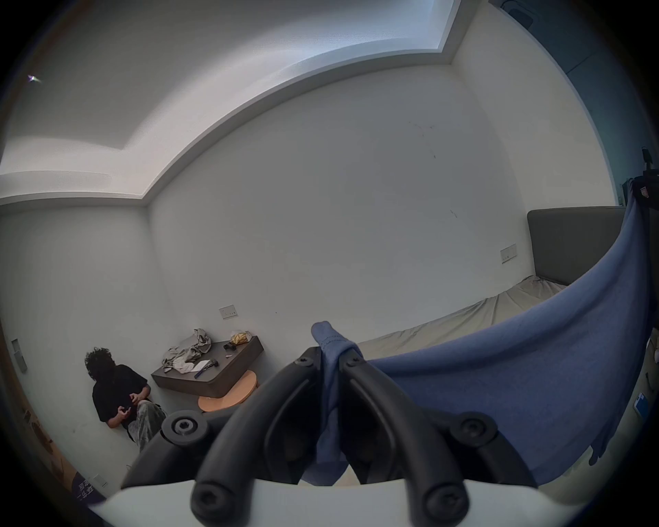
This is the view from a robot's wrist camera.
Operator: Estimate the distance between the camera and pixel [243, 207]. [meters] Tell me briefly.
Robot: From the lens, pixel [243, 207] is about 1.27 m away.
Operator: Pixel [295, 98] and pixel [267, 356]: which is further from the camera? Use a full sentence.
Robot: Between pixel [295, 98] and pixel [267, 356], the one lying at greater depth is pixel [267, 356].
Operator: distance from camera to pixel [259, 349] (meters)? Tell me briefly.
Robot: The photo places pixel [259, 349] at a depth of 1.39 m.
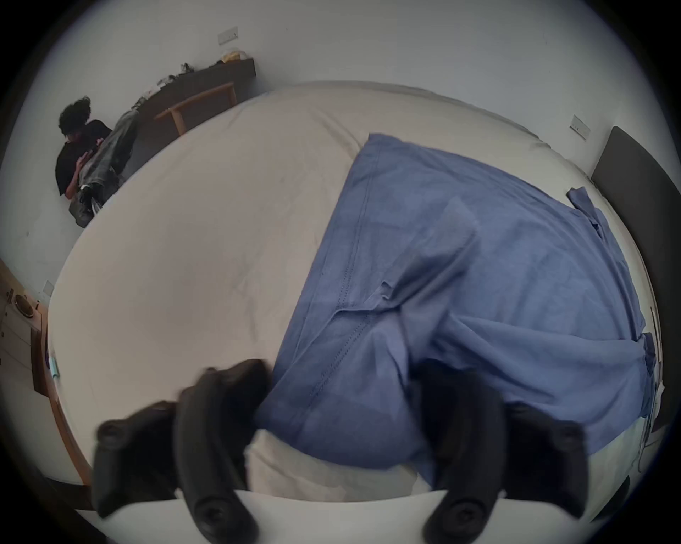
Operator: Estimate the distance between the camera and pixel [353, 234]. [meters] Tell me briefly.
Robot: From the lens, pixel [353, 234] is about 0.15 m away.
Operator: distance from camera to pixel [341, 271] (meters)? Tell me briefly.
Robot: The photo places pixel [341, 271] at a depth of 0.13 m.
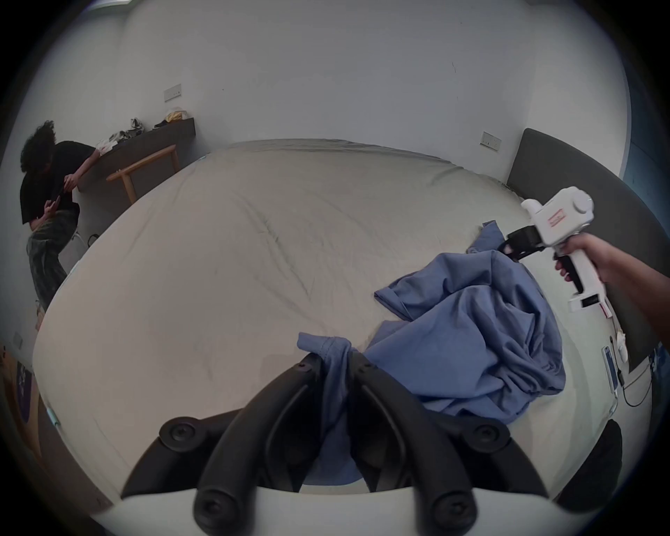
Operator: Estimate the distance between the camera and pixel [436, 136]. [meters] Tell me briefly.
Robot: From the lens, pixel [436, 136] is about 0.95 m away.
Operator: distance from camera to pixel [451, 192] (meters)? Tell me briefly.
Robot: The photo places pixel [451, 192] at a depth of 0.60 m.
